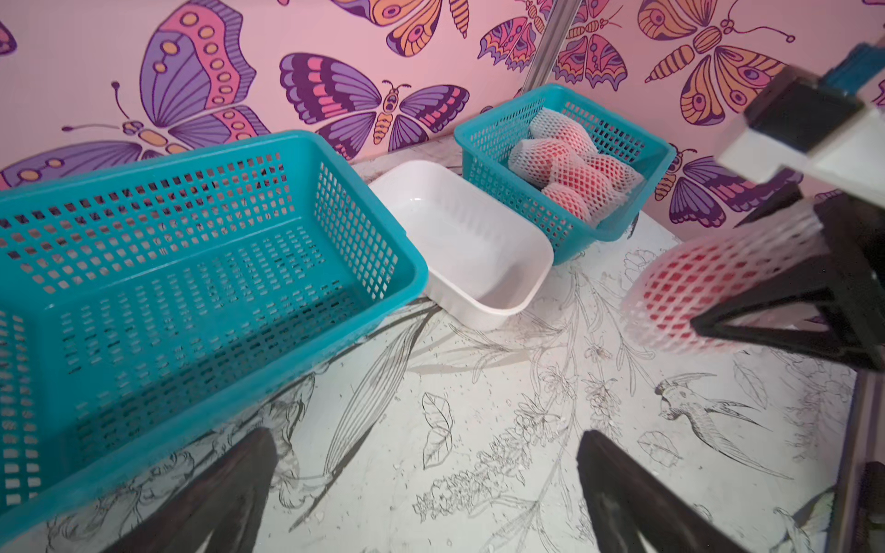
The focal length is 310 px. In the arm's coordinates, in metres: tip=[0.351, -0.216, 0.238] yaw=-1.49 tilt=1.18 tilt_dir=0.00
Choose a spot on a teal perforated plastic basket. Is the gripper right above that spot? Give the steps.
Teal perforated plastic basket: at (195, 271)
Going straight down, the gripper lands at: (382, 513)
Offset right in the picture ≈ -0.236 m
Offset up in the picture ≈ 0.209 m
Picture right, in the arm's axes = (cos(yaw), sin(yaw)) = (cos(-1.49), sin(-1.49)) = (0.081, -0.997)
Picture up, in the arm's axes = (-sin(yaw), cos(yaw)) = (0.997, 0.081)
Move = offset right × picture right + offset up × picture up = -0.236 × (0.081, -0.997) + 0.209 × (0.997, 0.081) = (0.189, 0.252) m
Goal = tip + move = (0.351, -0.216) + (0.189, 0.252) = (0.540, 0.036) m
Length of the move = √(0.189² + 0.252²) = 0.315 m
Lined up (within 0.02 m)? 0.315 ≥ 0.02, so no
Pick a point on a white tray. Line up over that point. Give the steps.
White tray: at (486, 252)
Going straight down, the gripper lands at: (382, 513)
Offset right in the picture ≈ 0.127 m
Offset up in the picture ≈ 0.297 m
Picture right, in the arm's axes = (cos(yaw), sin(yaw)) = (cos(-1.49), sin(-1.49)) = (0.081, -0.997)
Picture up, in the arm's axes = (-sin(yaw), cos(yaw)) = (0.997, 0.081)
Move = offset right × picture right + offset up × picture up = 0.127 × (0.081, -0.997) + 0.297 × (0.997, 0.081) = (0.306, -0.103) m
Goal = tip + move = (0.351, -0.216) + (0.306, -0.103) = (0.657, -0.319) m
Length of the move = √(0.306² + (-0.103)²) = 0.323 m
Lined up before moving (within 0.02 m)? 0.323 ≥ 0.02, so no
